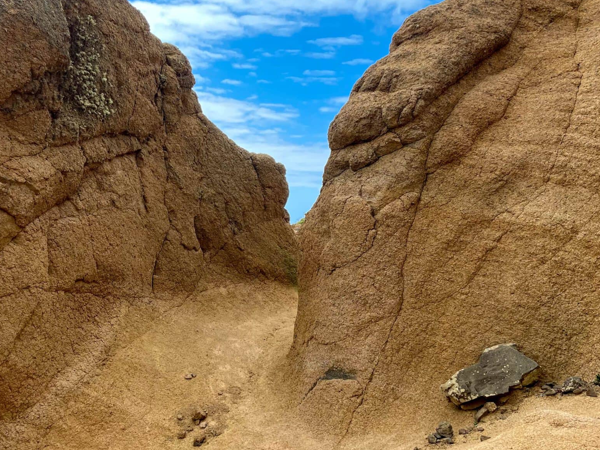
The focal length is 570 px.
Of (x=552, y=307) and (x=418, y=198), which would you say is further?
(x=418, y=198)

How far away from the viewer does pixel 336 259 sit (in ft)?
27.2

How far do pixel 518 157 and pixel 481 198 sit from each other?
70 cm

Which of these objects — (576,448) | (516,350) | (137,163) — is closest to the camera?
(576,448)

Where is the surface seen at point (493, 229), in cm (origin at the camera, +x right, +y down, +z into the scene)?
(242, 6, 750)

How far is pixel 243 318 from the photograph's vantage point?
36.2 ft

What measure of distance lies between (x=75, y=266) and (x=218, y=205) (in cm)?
402

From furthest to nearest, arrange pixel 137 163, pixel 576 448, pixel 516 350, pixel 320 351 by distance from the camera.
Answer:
pixel 137 163 → pixel 320 351 → pixel 516 350 → pixel 576 448

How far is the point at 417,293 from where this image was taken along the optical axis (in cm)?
756

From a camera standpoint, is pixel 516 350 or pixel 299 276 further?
pixel 299 276

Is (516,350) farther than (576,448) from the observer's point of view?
Yes

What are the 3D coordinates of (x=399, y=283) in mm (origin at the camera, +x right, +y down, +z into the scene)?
(1295, 773, 7697)

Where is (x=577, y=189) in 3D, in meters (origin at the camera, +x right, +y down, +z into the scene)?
(3.32, -0.42, 7.28)

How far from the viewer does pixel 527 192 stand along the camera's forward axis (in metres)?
7.56

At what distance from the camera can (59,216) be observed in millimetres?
8281

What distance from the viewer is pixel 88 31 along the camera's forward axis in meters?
9.12

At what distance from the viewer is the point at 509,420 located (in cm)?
604

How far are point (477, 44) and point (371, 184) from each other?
260 centimetres

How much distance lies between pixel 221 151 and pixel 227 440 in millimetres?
6577

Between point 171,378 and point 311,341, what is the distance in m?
2.26

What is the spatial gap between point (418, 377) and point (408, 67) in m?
4.53

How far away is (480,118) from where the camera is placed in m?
8.30

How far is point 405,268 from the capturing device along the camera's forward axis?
7732 millimetres
